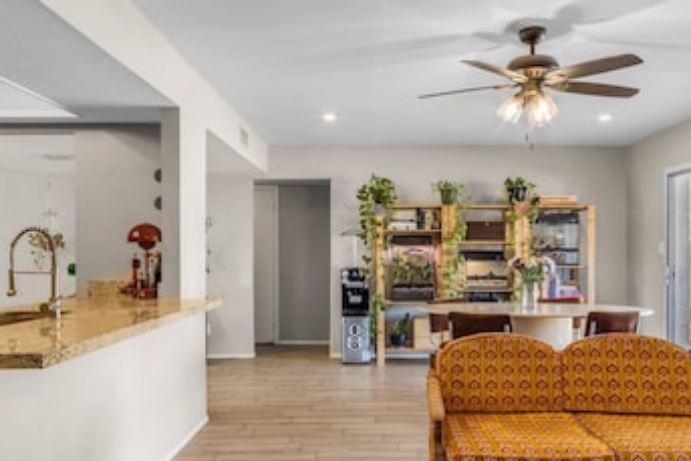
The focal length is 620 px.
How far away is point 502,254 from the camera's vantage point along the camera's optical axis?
7.14 m

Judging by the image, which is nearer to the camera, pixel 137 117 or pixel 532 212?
pixel 137 117

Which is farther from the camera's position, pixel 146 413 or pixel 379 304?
pixel 379 304

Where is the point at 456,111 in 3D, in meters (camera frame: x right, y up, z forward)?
(0.99, 1.05, 5.51)

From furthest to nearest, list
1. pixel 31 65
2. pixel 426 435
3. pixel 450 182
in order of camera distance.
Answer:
pixel 450 182, pixel 426 435, pixel 31 65

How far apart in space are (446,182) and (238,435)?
157 inches

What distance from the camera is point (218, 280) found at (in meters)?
7.47

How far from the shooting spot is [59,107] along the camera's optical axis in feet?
13.8

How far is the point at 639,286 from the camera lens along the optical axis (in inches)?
277

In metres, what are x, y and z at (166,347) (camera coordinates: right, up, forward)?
(-1.09, -0.72, 3.84)

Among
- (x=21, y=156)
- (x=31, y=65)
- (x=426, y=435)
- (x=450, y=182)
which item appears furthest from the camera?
(x=450, y=182)

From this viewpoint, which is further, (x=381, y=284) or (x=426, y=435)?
(x=381, y=284)

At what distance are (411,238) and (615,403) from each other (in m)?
4.26

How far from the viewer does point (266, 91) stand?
4.92 m

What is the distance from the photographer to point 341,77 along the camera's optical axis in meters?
4.49

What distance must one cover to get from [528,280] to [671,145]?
9.78 feet

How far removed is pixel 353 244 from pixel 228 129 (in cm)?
254

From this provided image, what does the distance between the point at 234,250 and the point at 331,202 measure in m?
1.29

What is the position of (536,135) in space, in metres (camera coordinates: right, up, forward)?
(2.14, 1.05, 6.85)

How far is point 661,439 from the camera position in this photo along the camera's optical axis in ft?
8.54

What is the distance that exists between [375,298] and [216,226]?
6.95 feet

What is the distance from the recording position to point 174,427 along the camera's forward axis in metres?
3.97

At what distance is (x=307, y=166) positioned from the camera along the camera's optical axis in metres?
7.43
